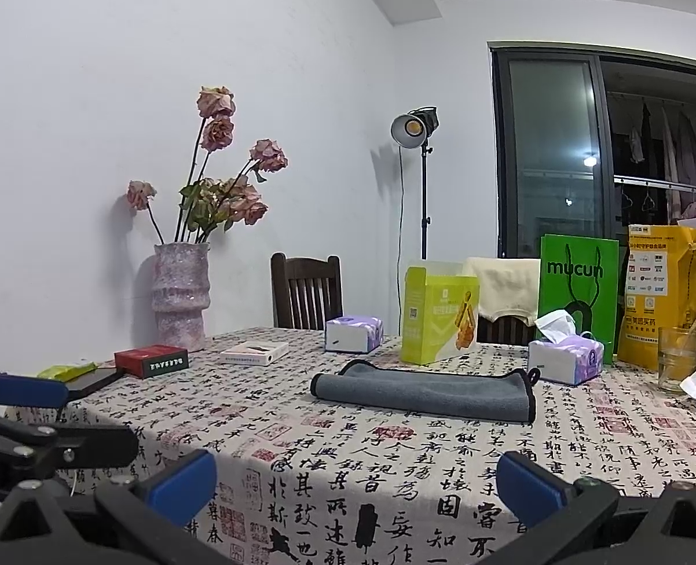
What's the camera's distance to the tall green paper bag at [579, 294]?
82.6 centimetres
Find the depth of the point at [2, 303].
59.5 centimetres
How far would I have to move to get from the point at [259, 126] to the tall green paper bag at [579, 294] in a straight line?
106.2 centimetres
